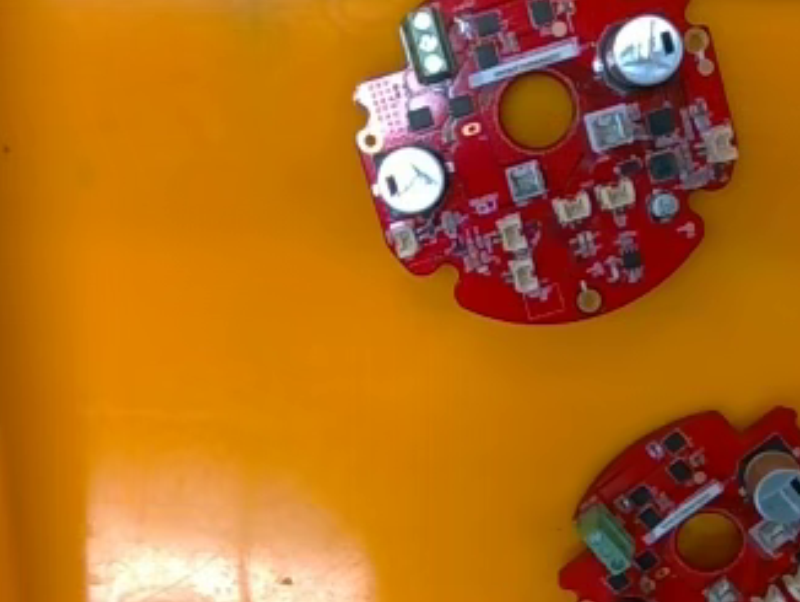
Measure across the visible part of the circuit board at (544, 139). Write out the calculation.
True size ≈ 9.0 cm
Edge pixels: (370, 184), (722, 95)
Size in the image = √((722 − 370)² + (184 − 95)²) = 363 px
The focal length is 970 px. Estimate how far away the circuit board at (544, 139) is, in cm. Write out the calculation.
Distance = focal length × true size ÷ size in the image = 970 × 9.0 ÷ 363 = 24.0 cm
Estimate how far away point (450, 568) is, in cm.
29.7
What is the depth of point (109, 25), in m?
0.244
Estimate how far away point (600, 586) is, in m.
0.289
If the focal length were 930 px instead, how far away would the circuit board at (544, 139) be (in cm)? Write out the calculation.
Distance = focal length × true size ÷ size in the image = 930 × 9.0 ÷ 363 = 23.1 cm
